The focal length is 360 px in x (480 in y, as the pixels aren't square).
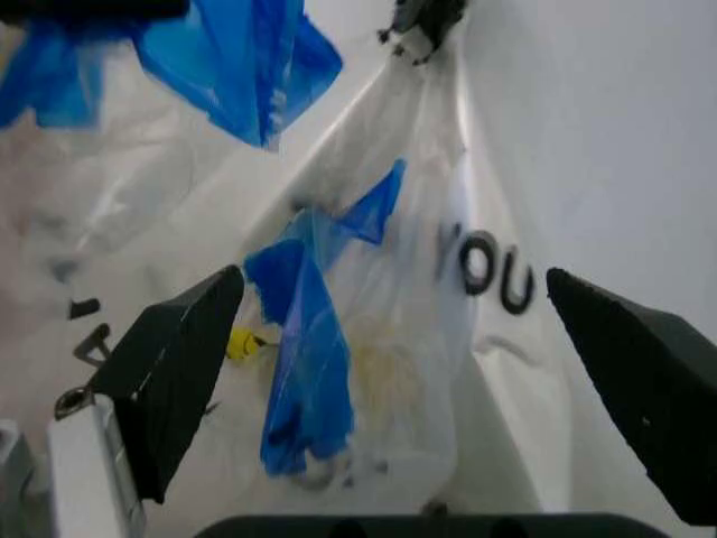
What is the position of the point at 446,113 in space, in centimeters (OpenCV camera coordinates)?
(7.1, -9.3, 28.4)

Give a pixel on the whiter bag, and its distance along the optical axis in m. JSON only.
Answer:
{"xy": [489, 269], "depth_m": 0.252}

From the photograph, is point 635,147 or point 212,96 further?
point 635,147

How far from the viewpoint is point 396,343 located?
11.75 inches

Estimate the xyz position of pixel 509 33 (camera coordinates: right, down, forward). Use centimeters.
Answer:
(11.6, -13.6, 27.3)

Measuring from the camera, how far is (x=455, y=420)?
0.255m

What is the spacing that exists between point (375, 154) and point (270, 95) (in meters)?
0.176

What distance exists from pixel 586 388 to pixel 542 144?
0.135m

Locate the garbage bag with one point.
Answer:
[303, 360]

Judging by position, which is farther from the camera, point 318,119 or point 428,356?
point 318,119

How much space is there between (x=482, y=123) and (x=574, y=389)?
6.42 inches

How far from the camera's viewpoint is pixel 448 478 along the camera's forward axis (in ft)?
0.845

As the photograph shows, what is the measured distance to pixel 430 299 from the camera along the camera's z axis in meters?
0.271

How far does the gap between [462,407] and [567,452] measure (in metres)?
0.084

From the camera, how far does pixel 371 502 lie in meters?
0.301

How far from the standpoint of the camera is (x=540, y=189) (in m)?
0.265

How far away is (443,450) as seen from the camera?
0.261m

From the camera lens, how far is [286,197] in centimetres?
32.6

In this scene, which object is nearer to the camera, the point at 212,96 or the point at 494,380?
the point at 212,96
